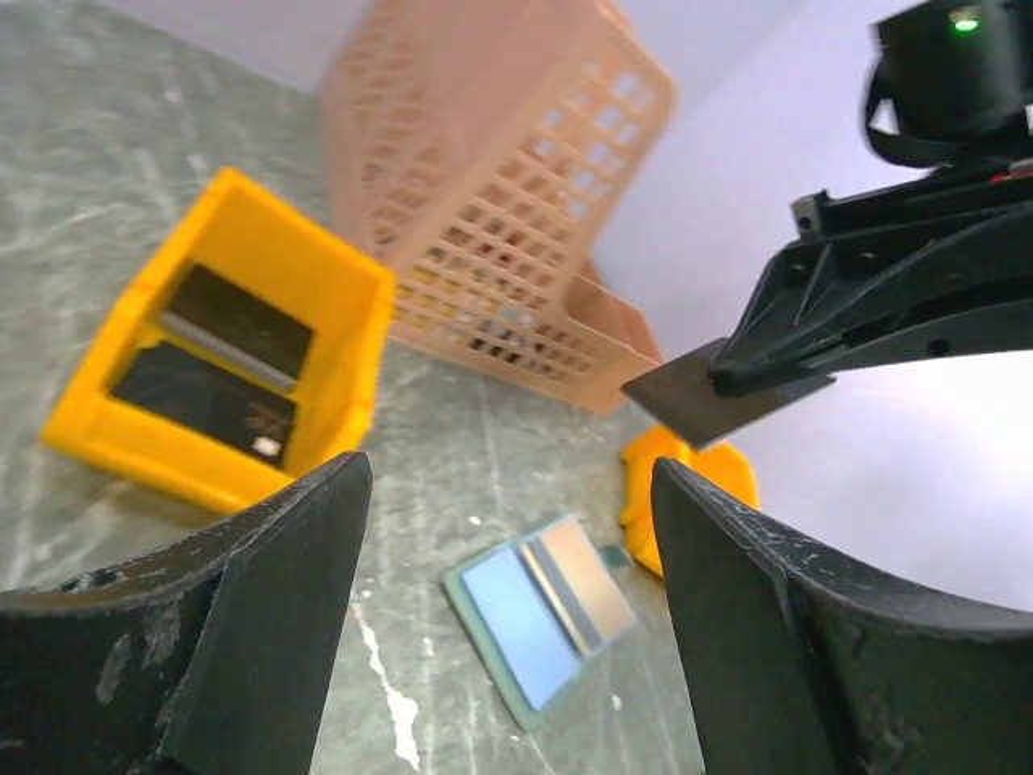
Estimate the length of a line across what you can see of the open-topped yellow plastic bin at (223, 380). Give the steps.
True span ≈ 12.1 cm
Edge pixels: (124, 296), (362, 439)
Apparent span = sqrt((362 - 124)^2 + (439 - 296)^2) = 278 px
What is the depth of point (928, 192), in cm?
24.7
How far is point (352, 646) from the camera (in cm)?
33.0
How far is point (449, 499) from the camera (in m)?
0.444
